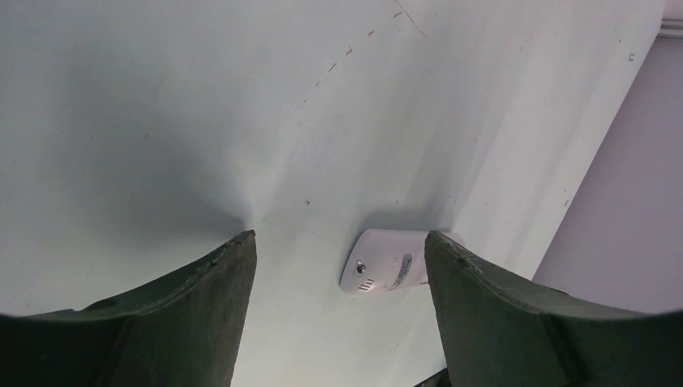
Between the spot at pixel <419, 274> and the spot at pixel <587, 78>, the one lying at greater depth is the spot at pixel <587, 78>.
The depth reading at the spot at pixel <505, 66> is 268 millimeters.
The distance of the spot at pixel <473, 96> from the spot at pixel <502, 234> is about 259 millimeters.
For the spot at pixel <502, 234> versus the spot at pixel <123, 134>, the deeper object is the spot at pixel <502, 234>.
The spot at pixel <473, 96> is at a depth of 249 millimeters.
